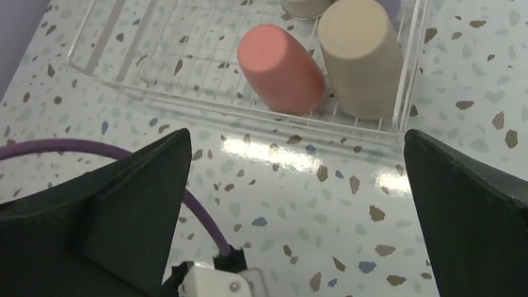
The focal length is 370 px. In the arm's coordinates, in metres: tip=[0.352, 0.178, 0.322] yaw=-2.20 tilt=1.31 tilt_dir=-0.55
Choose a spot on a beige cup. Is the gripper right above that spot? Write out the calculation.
Beige cup: pixel (356, 34)
Going straight down, the gripper lands at: (380, 217)
Error right in the picture ≈ 0.011 m (measured parallel to the ground, though from here the point appears left of the landing spot)
Error up in the picture ≈ 0.124 m
Picture right, in the arm's axes = (cos(yaw), sin(yaw)) = (cos(-2.20), sin(-2.20)) = (-0.589, -0.808)
Picture up, in the arm's axes = (-sin(yaw), cos(yaw)) = (0.808, -0.589)
Move = error right × picture right + error up × picture up = 0.011 × (-0.589, -0.808) + 0.124 × (0.808, -0.589) = (0.094, -0.082) m
Target = tip + move = (0.352, 0.178) + (0.094, -0.082) = (0.446, 0.096) m
Length of the move = √(0.094² + (-0.082)²) = 0.125 m
Lined up (within 0.02 m)? 0.125 ≥ 0.02, so no
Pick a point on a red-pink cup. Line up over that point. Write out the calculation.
Red-pink cup: pixel (280, 70)
Going straight down, the gripper lands at: (380, 217)
Error right in the picture ≈ -0.066 m
Error up in the picture ≈ 0.119 m
Picture right, in the arm's axes = (cos(yaw), sin(yaw)) = (cos(-2.20), sin(-2.20)) = (-0.589, -0.808)
Picture up, in the arm's axes = (-sin(yaw), cos(yaw)) = (0.808, -0.589)
Move = error right × picture right + error up × picture up = -0.066 × (-0.589, -0.808) + 0.119 × (0.808, -0.589) = (0.135, -0.017) m
Target = tip + move = (0.352, 0.178) + (0.135, -0.017) = (0.487, 0.161) m
Length of the move = √(0.135² + (-0.017)²) = 0.136 m
Lined up before the move (within 0.02 m)? 0.136 ≥ 0.02, so no
